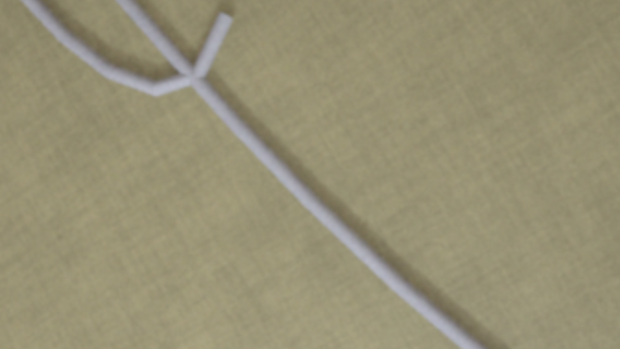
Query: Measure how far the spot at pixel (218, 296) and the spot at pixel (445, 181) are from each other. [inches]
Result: 3.3
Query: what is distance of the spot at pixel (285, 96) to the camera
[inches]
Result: 8.0
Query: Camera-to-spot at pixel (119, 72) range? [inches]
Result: 8.2
